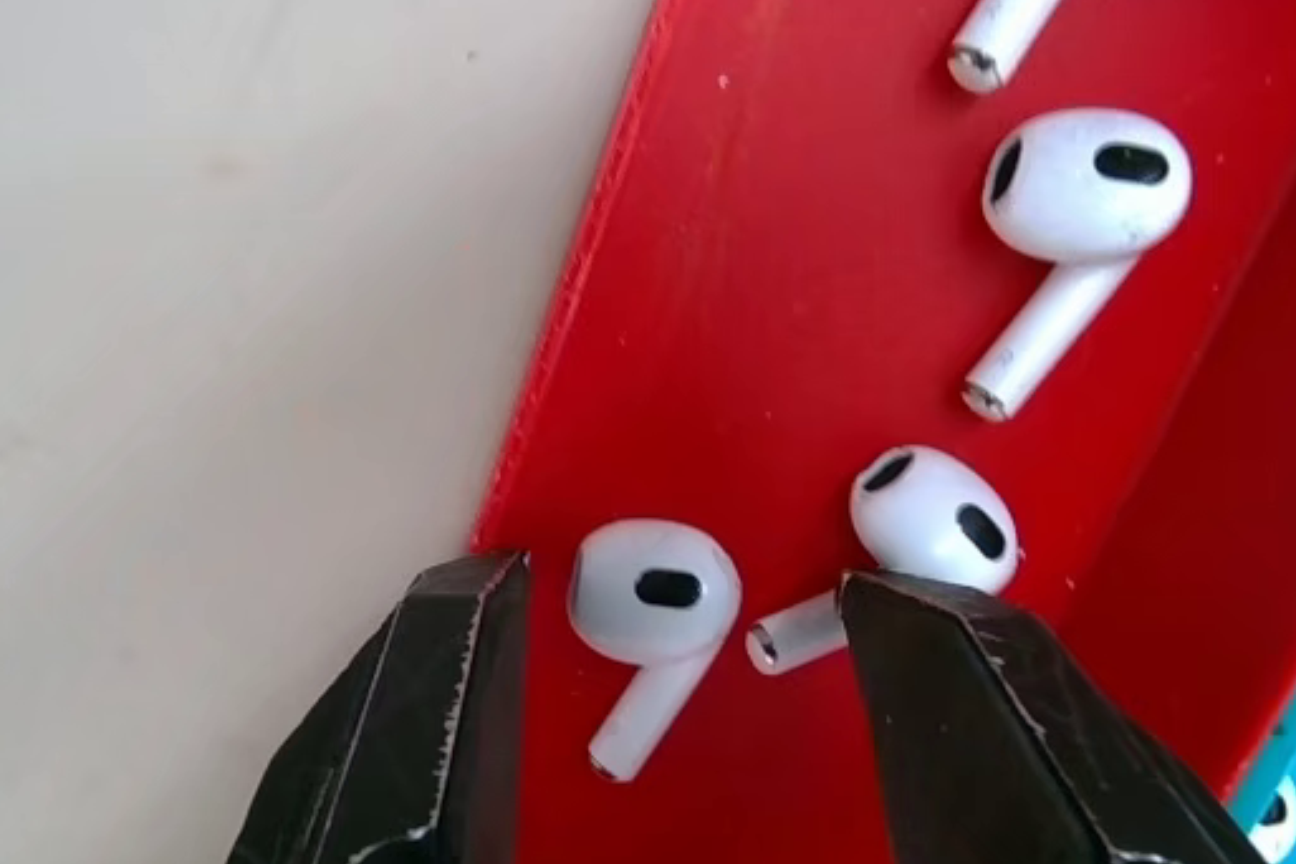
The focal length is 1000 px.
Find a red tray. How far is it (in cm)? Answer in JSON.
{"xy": [786, 286], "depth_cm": 10.5}
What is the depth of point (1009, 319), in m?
0.109
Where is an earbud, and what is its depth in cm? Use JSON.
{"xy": [1090, 185], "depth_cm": 9.5}
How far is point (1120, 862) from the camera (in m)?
0.062
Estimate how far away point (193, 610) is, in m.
0.110
